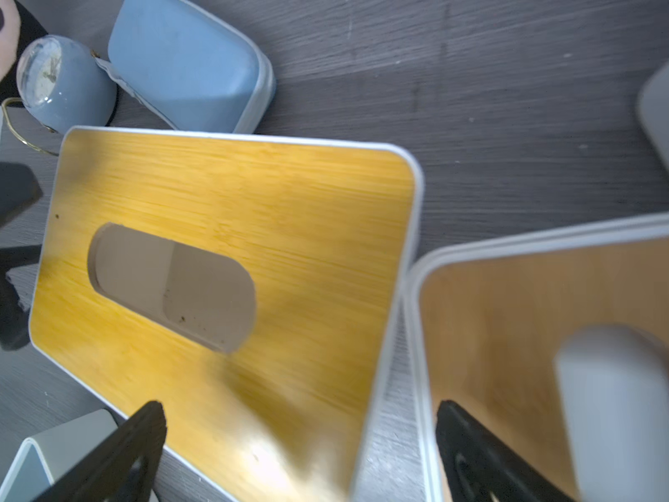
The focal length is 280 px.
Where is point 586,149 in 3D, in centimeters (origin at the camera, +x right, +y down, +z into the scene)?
(12.5, -4.7, 15.6)

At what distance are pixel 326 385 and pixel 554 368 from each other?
0.077 meters

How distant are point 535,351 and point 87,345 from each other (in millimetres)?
199

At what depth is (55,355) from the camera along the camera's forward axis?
0.464 ft

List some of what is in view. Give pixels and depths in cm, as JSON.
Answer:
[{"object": "bamboo-tan box", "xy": [527, 304], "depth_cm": 10.7}, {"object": "small round clock", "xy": [57, 83], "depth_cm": 23.8}]

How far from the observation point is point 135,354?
120mm

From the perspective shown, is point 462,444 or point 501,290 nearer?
point 462,444

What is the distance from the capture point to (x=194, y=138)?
118mm

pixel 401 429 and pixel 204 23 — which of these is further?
pixel 204 23

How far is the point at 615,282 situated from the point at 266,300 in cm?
11.4

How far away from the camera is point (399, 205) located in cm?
9.0

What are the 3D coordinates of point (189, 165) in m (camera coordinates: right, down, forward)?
(-0.065, -0.035, 0.118)

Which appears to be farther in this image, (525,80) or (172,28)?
(172,28)

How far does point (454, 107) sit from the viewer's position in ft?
0.583

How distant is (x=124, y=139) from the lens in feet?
0.436

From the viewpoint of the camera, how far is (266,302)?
101 mm

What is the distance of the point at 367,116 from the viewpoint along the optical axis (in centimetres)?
19.5

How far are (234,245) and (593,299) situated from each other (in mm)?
124
